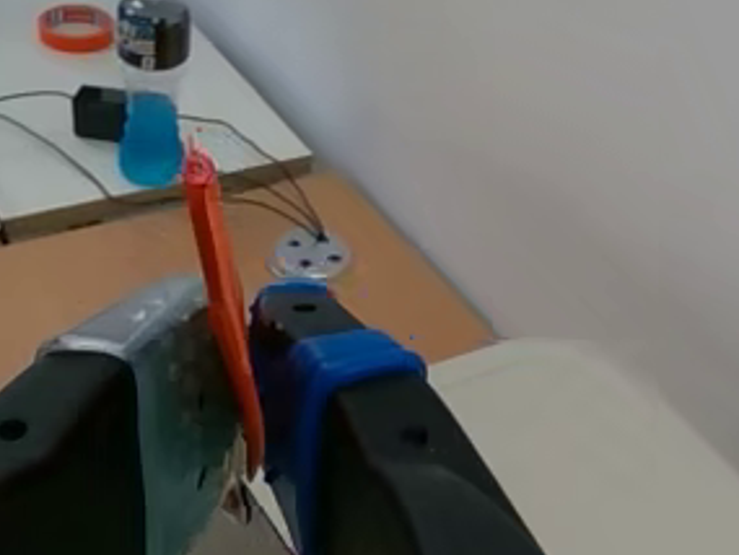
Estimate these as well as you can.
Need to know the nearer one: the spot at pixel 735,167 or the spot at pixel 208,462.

The spot at pixel 208,462.

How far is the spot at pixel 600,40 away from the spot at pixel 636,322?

21.8cm.

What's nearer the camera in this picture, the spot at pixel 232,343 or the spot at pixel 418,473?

The spot at pixel 418,473.

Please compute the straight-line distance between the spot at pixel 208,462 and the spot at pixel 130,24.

86.7cm.

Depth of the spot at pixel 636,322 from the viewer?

79.8cm.

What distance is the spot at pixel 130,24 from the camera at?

92.7cm.

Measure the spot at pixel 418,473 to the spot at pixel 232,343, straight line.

4.1cm.

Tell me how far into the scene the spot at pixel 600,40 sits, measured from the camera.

75.9cm.

